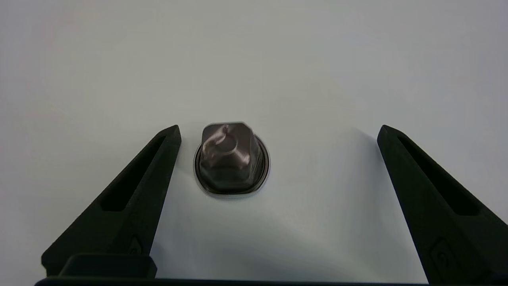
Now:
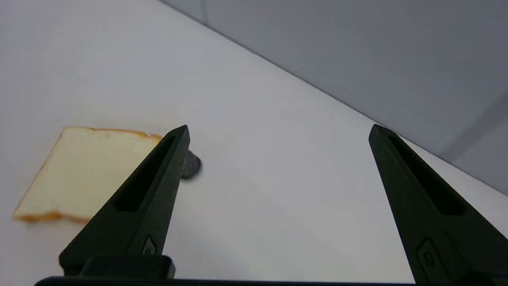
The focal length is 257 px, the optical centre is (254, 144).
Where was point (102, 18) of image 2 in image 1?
out of view
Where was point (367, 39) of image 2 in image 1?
out of view
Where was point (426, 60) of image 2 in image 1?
out of view
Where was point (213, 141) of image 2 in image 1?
out of view
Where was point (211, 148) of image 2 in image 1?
out of view
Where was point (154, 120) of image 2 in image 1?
out of view
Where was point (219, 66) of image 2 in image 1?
out of view
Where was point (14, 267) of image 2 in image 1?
out of view
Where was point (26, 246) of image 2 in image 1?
out of view
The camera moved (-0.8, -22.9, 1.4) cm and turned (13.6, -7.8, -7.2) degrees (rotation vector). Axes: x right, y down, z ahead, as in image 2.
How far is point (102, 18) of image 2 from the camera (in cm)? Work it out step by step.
Match in image 1: out of view, so can't triangulate
Depth ≈ 51.0 cm
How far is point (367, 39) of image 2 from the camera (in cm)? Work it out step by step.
Match in image 1: out of view, so can't triangulate
Depth ≈ 28.0 cm
